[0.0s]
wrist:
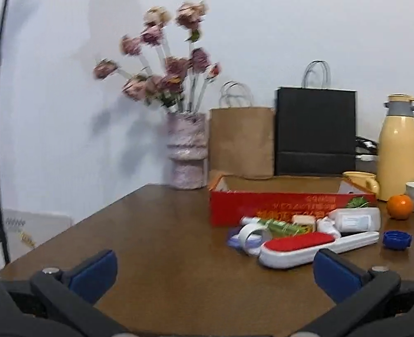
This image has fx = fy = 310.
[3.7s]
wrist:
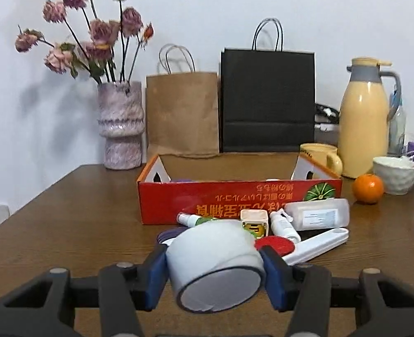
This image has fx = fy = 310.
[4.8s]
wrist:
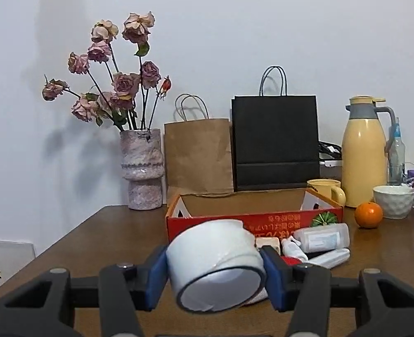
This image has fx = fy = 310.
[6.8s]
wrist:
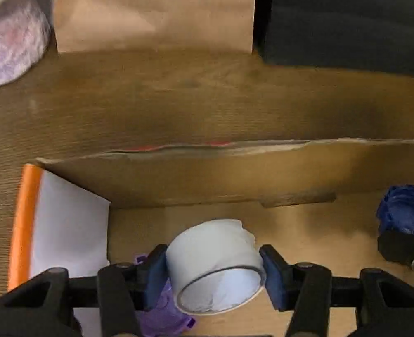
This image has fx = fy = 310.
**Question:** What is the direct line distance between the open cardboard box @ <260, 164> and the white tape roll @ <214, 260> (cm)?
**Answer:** 7.3 centimeters

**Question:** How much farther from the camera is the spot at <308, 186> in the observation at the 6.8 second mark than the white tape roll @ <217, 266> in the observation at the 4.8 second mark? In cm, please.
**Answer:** 8.7 centimeters

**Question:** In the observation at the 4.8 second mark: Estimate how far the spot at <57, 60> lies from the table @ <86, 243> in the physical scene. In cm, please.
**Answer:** 72.4 centimeters

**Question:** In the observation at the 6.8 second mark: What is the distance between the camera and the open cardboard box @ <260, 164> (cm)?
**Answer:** 17.6 centimeters

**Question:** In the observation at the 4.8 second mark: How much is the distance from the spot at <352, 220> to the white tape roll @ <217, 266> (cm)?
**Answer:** 66.2 centimeters

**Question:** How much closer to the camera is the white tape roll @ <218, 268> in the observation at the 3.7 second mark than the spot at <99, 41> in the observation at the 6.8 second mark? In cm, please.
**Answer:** 16.7 centimeters

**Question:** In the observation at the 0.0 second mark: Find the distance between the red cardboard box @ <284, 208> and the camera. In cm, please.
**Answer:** 56.8 centimeters

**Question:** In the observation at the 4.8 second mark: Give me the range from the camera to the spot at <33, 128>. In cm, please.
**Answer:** 100.9 centimeters

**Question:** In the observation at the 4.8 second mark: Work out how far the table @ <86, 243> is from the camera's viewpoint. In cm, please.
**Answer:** 61.6 centimeters

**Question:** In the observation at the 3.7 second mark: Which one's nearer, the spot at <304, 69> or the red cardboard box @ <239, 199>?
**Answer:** The red cardboard box @ <239, 199>

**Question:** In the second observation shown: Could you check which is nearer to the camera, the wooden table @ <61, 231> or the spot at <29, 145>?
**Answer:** The wooden table @ <61, 231>

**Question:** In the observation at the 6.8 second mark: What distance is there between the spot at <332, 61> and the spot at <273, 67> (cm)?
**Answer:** 6.3 centimeters

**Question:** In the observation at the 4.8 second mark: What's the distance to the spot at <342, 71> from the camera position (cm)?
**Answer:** 97.8 centimeters

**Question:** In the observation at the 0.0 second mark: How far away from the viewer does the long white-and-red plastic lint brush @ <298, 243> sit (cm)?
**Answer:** 41.4 centimeters

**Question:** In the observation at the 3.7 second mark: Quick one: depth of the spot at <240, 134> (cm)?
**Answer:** 82.0 centimeters

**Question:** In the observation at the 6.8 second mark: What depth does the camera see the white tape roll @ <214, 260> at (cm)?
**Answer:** 12.1 centimeters

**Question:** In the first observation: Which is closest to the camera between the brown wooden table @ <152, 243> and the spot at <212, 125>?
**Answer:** The brown wooden table @ <152, 243>

